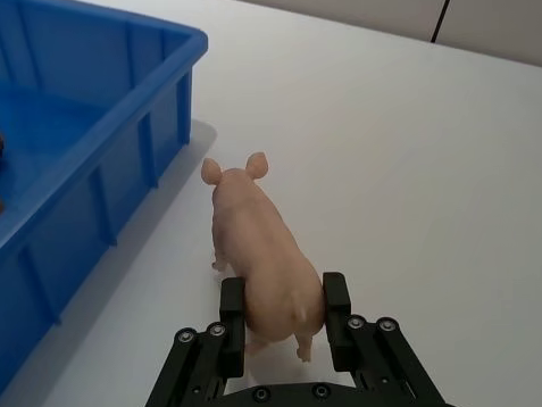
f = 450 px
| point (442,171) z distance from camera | 31.2 centimetres. |
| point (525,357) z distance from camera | 21.4 centimetres. |
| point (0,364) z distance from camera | 16.6 centimetres. |
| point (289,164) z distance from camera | 29.8 centimetres. |
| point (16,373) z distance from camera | 17.9 centimetres. |
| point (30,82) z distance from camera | 31.0 centimetres. |
